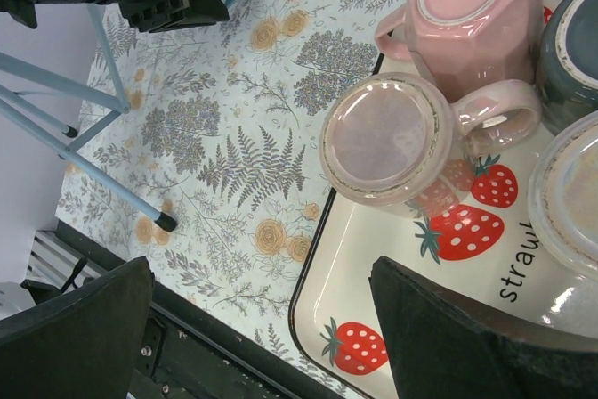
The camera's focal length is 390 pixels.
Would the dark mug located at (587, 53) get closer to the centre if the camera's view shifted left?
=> no
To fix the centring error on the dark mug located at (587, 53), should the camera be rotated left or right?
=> right
